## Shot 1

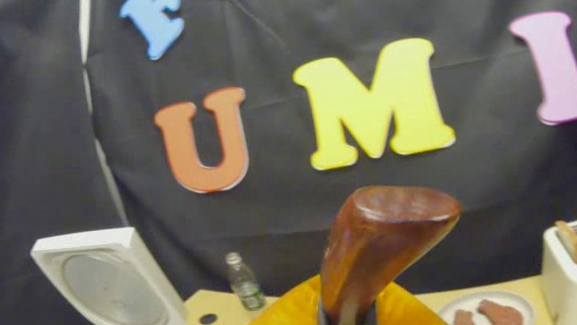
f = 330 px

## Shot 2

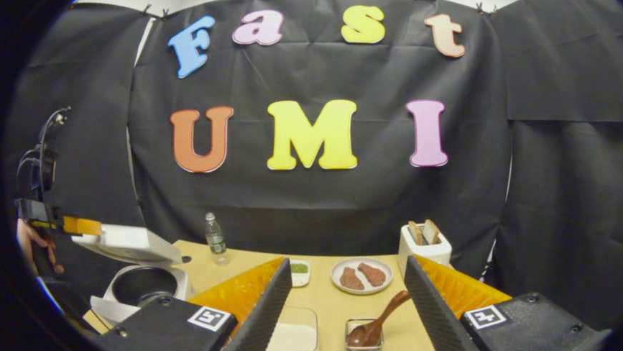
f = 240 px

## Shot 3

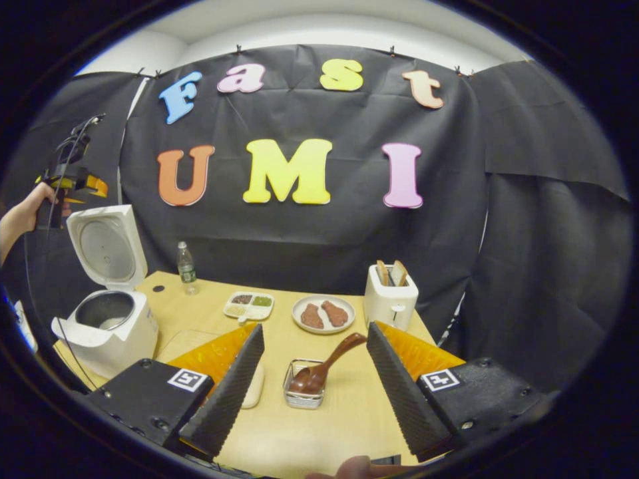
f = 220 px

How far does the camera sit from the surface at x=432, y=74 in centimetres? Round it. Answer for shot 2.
82 cm

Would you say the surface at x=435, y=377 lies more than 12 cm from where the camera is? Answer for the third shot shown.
nope

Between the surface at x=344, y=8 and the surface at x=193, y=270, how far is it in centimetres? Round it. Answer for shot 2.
141 cm

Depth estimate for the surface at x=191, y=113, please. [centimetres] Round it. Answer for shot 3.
69 cm

